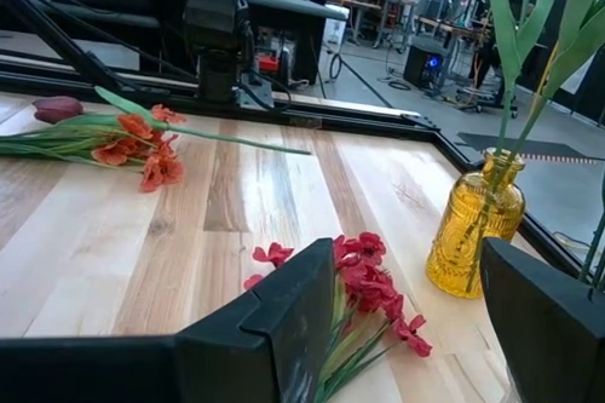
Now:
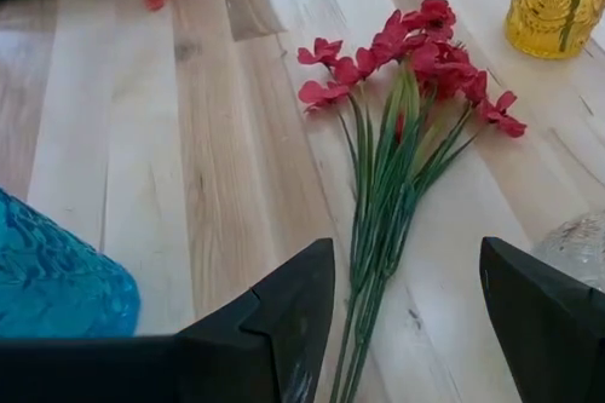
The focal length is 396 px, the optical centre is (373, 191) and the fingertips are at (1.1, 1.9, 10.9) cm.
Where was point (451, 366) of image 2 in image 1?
out of view
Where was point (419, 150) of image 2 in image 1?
[336, 351]
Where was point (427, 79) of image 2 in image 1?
[354, 292]
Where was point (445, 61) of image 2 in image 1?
[371, 280]
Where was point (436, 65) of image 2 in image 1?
[362, 282]
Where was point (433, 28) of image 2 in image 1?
[366, 254]
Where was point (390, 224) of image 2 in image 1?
out of view
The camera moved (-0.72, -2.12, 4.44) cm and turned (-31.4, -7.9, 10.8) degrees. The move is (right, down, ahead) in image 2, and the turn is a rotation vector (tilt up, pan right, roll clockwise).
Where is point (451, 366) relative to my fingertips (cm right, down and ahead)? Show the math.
Match in image 1: out of view, so can't triangulate
Estimated depth ~ 18.0 cm
Right of the camera = (x - centre x) * depth / focal length = (451 - 373) * 18.0 / 396 = 3.5 cm
Down from the camera = (y - centre y) * depth / focal length = (366 - 191) * 18.0 / 396 = 8.0 cm
Offset = (right, down, depth) - fingertips = (3.5, 8.0, 18.0) - (1.1, 1.9, 10.9) = (2.4, 6.1, 7.1) cm
Between the fingers? no
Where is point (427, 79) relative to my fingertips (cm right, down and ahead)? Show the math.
Match in image 1: (354, 292)
Lens distortion: small
With the camera's turn undone = (354, 292) rotated by (31.4, 7.9, -10.8) degrees = (408, 67)
Shift in x = 408 - 427 = -19 px
Pixels from centre = 408 - 373 = 35 px
Depth = (focal length * move right - pixels from centre * move ahead) / shift = (396 * (-0.72) - 35 * 4.44) / (-19) = (-285.12 - 155.4) / (-19) = -440.52 / (-19) = 23.2 cm
Right of the camera = (x - centre x) * depth / focal length = (427 - 373) * 23.2 / 396 = 3.2 cm
Down from the camera = (y - centre y) * depth / focal length = (79 - 191) * 23.2 / 396 = -6.6 cm
Offset = (right, down, depth) - fingertips = (3.2, -6.6, 23.2) - (1.1, 1.9, 10.9) = (2.1, -8.5, 12.3) cm
Between the fingers? no
